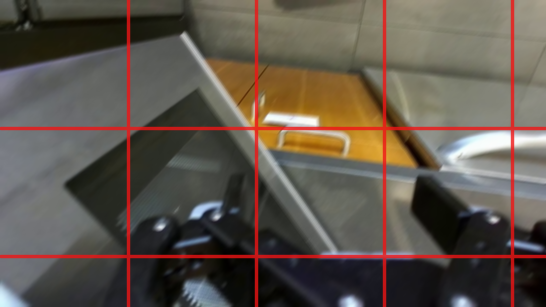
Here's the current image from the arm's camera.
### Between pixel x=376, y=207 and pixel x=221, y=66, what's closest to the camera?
Pixel x=376, y=207

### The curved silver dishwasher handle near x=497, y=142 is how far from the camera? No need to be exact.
404 mm

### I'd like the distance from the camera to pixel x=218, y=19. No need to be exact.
1111 mm

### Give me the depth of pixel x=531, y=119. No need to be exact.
630 mm

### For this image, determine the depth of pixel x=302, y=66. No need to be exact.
1144 mm

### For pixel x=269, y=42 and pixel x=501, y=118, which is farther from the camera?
Pixel x=269, y=42

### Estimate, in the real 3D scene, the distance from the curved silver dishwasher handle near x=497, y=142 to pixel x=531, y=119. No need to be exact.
326 mm

